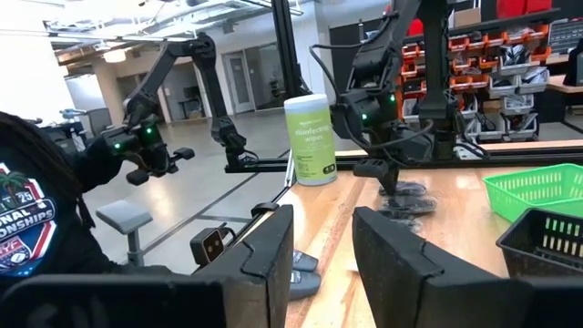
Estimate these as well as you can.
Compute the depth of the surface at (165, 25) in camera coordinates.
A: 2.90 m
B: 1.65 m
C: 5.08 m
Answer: C
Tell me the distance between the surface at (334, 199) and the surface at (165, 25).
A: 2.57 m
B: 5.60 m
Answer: B
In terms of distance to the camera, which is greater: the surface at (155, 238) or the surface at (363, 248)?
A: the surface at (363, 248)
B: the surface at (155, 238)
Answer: B
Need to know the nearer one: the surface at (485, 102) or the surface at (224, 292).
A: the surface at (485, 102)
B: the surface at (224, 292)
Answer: B
